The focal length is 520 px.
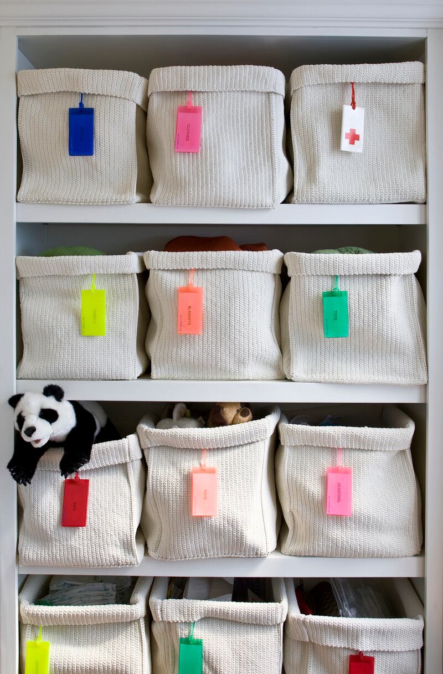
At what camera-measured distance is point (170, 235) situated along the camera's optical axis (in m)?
1.73

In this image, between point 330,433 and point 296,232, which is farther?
point 296,232

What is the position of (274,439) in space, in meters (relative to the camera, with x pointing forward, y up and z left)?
(1.46, -0.29, -0.15)

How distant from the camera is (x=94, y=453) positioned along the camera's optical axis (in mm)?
1333

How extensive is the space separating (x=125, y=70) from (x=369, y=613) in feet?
5.83

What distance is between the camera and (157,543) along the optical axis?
1.38 metres

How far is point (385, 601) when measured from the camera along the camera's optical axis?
157 centimetres

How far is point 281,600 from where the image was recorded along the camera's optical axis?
4.54ft

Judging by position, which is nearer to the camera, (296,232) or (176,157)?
(176,157)

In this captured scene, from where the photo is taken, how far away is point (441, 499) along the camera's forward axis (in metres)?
1.37

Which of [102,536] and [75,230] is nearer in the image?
[102,536]

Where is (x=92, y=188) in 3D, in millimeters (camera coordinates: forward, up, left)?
(1349, 388, 336)

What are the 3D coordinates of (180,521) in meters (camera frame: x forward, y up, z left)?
(1.34, -0.48, 0.11)

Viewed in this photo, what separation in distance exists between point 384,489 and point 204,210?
877 mm

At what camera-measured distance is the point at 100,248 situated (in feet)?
5.68

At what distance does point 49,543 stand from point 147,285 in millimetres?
726

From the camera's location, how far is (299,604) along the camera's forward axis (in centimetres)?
151

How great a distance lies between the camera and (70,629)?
1388 millimetres

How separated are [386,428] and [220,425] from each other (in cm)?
44

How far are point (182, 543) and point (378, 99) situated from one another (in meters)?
1.26

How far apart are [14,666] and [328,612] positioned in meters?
0.87
